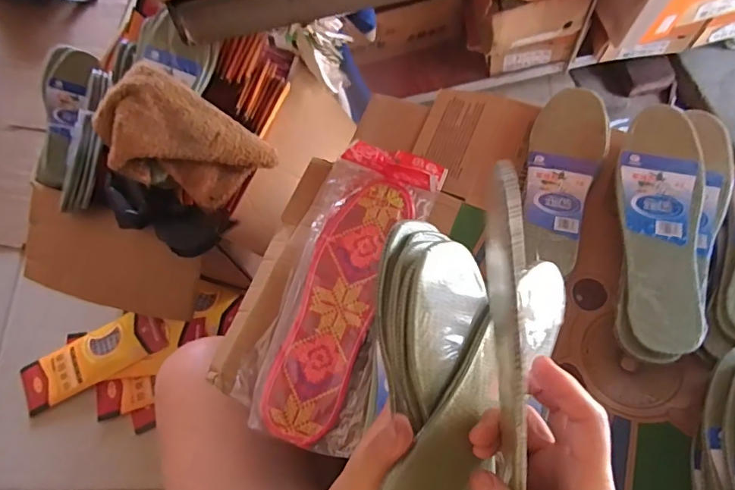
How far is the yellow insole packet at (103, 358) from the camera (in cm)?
94.8
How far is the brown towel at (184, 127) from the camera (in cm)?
63.2
